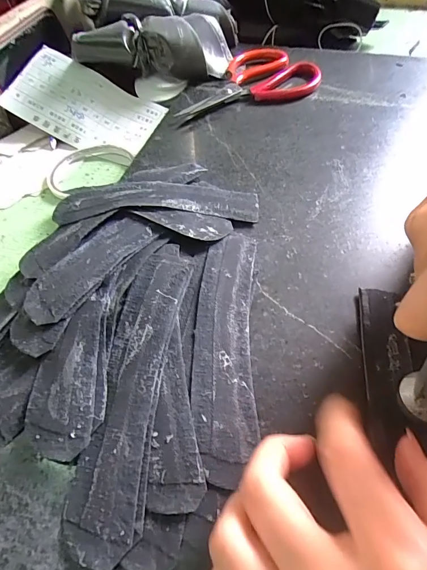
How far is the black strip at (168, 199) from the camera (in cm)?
28.9
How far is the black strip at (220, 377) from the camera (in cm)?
21.7
